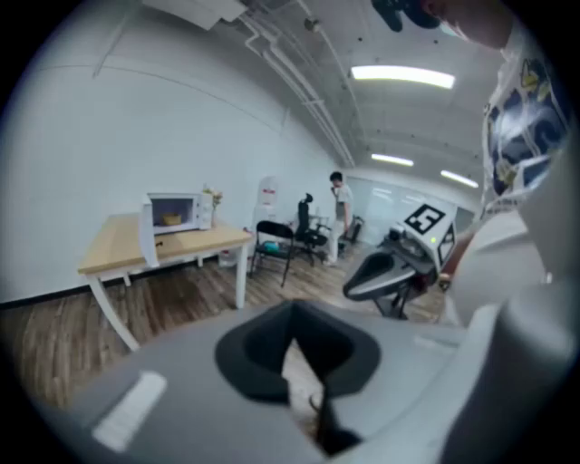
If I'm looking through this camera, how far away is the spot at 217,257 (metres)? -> 1.94
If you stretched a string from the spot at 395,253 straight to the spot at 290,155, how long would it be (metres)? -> 2.94
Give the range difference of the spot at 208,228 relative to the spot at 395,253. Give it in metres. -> 0.71
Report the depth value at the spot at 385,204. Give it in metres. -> 4.86
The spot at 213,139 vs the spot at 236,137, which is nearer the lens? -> spot at 213,139
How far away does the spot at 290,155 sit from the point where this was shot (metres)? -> 2.62
